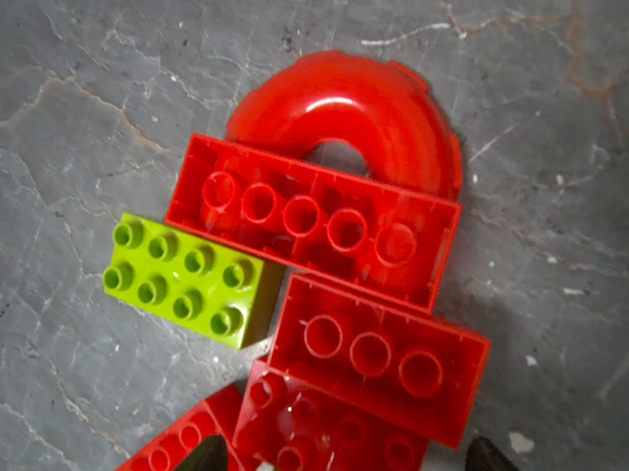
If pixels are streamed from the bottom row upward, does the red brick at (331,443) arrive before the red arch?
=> Yes
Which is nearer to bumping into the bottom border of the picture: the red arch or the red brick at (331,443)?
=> The red brick
